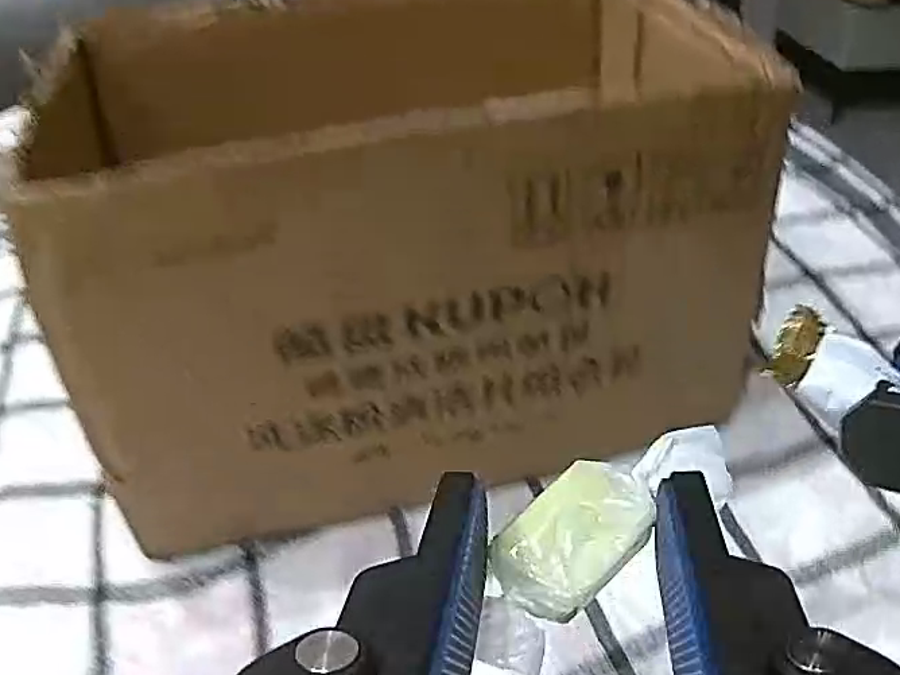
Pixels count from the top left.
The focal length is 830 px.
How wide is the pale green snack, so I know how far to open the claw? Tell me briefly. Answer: I'd say 1.7 cm.
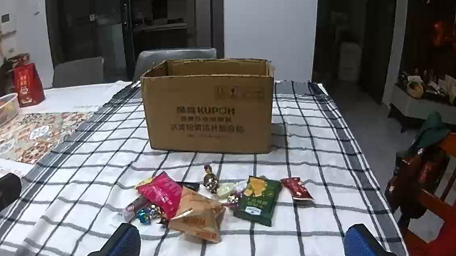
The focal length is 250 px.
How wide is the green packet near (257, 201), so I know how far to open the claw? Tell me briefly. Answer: I'd say 4.9 cm.
